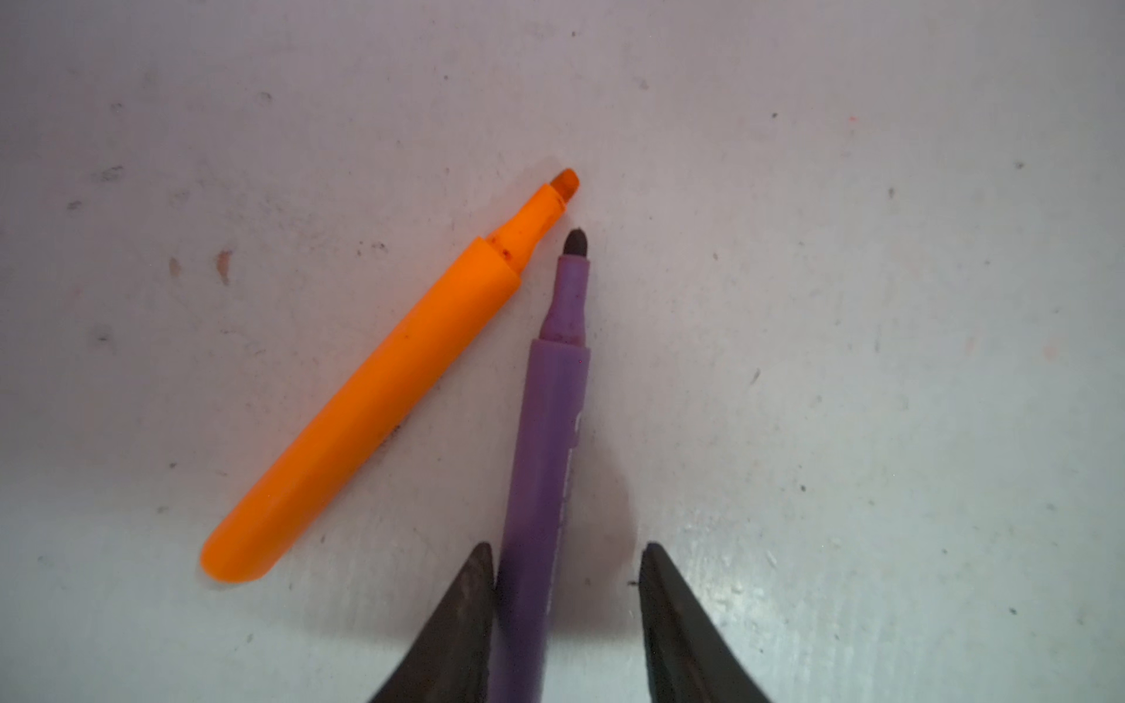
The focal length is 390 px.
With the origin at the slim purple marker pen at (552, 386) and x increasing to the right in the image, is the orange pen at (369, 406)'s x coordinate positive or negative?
negative

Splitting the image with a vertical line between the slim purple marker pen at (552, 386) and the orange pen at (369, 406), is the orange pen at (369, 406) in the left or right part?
left

